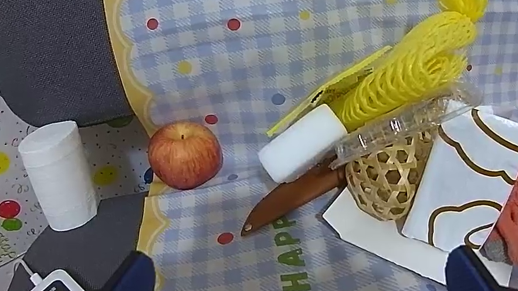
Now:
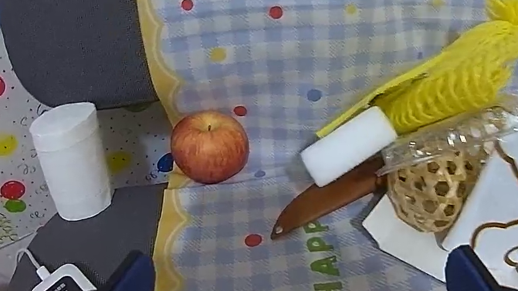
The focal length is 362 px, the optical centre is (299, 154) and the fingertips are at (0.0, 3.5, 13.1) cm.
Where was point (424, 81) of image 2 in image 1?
[368, 77]
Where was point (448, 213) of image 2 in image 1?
[401, 200]
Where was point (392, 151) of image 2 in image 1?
[343, 145]
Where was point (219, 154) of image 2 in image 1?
[191, 160]
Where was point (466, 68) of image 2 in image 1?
[401, 60]
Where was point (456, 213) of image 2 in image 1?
[409, 199]
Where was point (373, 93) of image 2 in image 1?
[316, 91]
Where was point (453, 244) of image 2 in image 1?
[414, 232]
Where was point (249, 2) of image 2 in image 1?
[208, 16]
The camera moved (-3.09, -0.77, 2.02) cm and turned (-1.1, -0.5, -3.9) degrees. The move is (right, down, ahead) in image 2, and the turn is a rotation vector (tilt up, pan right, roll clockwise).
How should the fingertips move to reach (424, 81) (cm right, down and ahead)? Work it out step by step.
In image 1: (368, 77)
Lens distortion: too large to triangulate
Depth ≈ 24.0 cm
Right of the camera ≈ 8.8 cm
Down from the camera ≈ -5.1 cm
From the fingertips = (right, down, depth) - fingertips = (8.8, -5.1, 24.0) - (0.0, 3.5, 13.1) = (8.8, -8.6, 10.9) cm
Is that point where the fingertips would close? no
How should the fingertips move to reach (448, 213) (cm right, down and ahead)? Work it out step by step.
In image 1: (401, 200)
Lens distortion: too large to triangulate
Depth ≈ 25.4 cm
Right of the camera ≈ 11.2 cm
Down from the camera ≈ 4.4 cm
From the fingertips = (right, down, depth) - fingertips = (11.2, 4.4, 25.4) - (0.0, 3.5, 13.1) = (11.2, 0.9, 12.3) cm
Is that point where the fingertips would close? no
